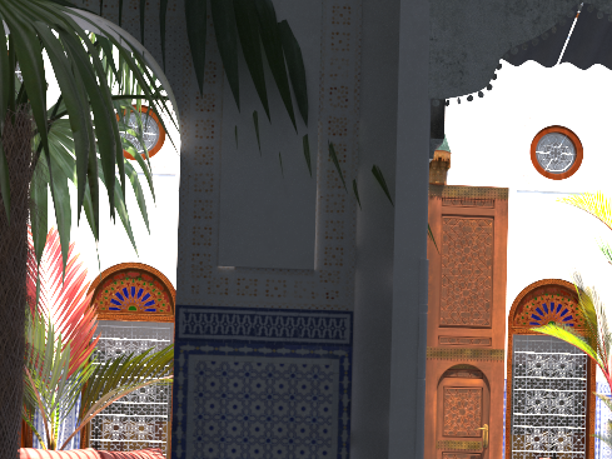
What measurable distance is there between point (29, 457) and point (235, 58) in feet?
12.0

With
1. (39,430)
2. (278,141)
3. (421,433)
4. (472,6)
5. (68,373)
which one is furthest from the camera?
(39,430)

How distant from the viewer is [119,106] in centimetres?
386

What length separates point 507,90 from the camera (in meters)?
8.00

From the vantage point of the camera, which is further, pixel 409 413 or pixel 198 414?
pixel 198 414

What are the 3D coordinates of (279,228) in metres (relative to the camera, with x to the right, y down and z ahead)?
(-0.07, 0.00, 2.94)

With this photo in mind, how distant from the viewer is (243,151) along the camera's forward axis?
2.96 m

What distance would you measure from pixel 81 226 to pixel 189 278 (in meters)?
4.76

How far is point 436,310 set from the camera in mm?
7614

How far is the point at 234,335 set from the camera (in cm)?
288

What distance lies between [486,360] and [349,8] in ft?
16.1

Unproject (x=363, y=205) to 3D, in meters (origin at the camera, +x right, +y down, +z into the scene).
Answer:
(0.15, -0.06, 2.99)

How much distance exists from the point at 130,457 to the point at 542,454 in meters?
4.62

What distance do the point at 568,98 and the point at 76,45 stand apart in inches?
234

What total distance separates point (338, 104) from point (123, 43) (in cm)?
59

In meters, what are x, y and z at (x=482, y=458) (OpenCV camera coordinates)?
(1.22, 1.58, 7.50)

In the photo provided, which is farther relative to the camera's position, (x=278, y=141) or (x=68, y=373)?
(x=68, y=373)

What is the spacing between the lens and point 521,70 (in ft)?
26.3

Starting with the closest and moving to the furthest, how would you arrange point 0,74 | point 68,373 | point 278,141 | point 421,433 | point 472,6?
point 0,74
point 421,433
point 472,6
point 278,141
point 68,373

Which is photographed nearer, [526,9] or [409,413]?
[409,413]

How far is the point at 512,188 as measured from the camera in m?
7.89

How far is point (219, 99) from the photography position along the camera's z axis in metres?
2.98

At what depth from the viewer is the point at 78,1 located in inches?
117
